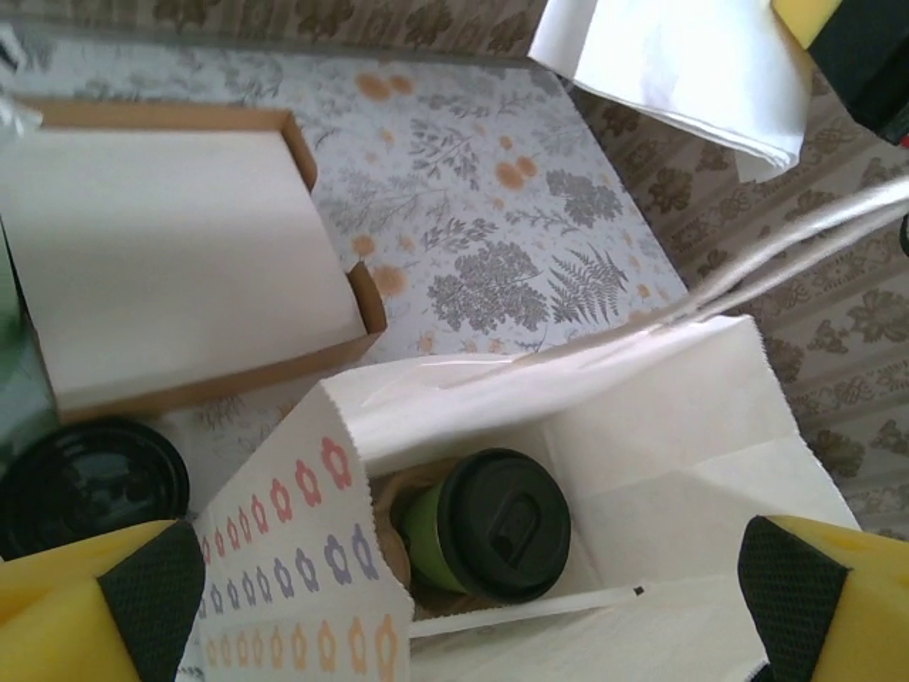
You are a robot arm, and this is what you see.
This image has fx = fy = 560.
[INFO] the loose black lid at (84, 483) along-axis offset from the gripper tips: 17 cm
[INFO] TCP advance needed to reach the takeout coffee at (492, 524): 16 cm
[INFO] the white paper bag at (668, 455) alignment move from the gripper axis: right by 10 cm, down by 10 cm
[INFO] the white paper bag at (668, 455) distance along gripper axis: 16 cm
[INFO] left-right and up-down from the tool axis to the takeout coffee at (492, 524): right by 2 cm, down by 15 cm
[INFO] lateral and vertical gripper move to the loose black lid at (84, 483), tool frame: left by 21 cm, down by 13 cm
